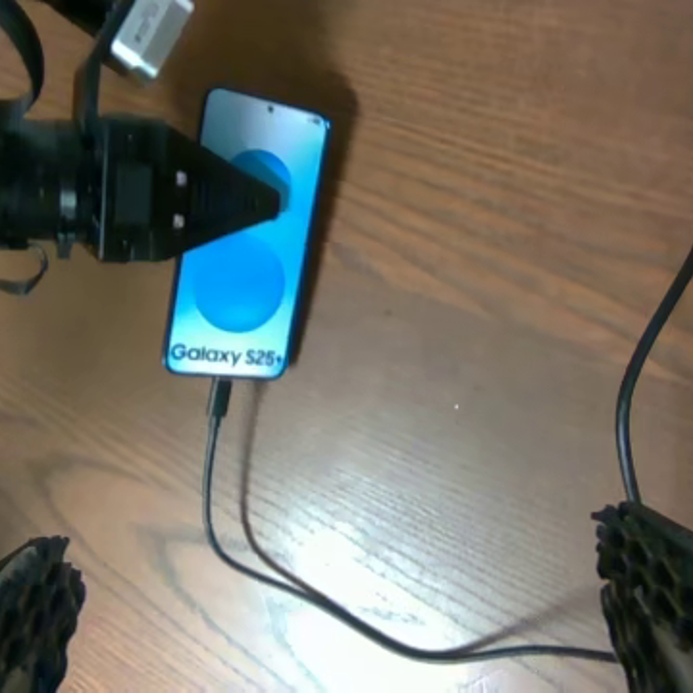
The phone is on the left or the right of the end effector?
left
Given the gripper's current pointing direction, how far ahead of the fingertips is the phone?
approximately 10.5 inches
